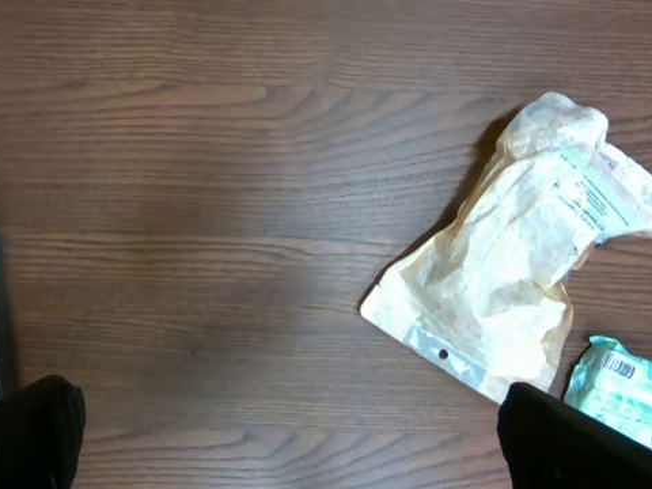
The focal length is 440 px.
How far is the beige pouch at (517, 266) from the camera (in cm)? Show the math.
Actual size ≈ 20.9 cm
Opposite edges: (430, 359), (624, 155)
Size in pixels = √((624 - 430)² + (359 - 155)²) = 282 px
Depth = focal length · actual size / size in pixels = 440 · 20.9 / 282 = 32.6 cm
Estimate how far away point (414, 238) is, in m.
0.365
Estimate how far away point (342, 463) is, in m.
0.369
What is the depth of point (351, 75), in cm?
36.1
